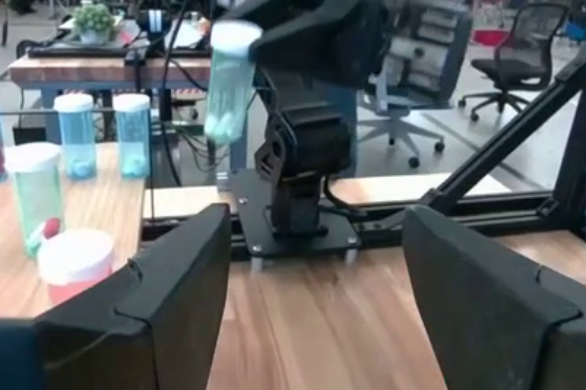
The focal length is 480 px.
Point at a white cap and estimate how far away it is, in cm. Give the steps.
Position in the image: (73, 257)
Endpoints: (38, 257), (111, 257)
Span in the image = 111 - 38 = 73 px
Actual span ~ 2.5 cm
Depth = focal length * actual span / span in the image = 480 * 2.5 / 73 = 16.4 cm
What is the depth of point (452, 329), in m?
0.084
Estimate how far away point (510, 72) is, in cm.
354.8
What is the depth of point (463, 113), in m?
3.733
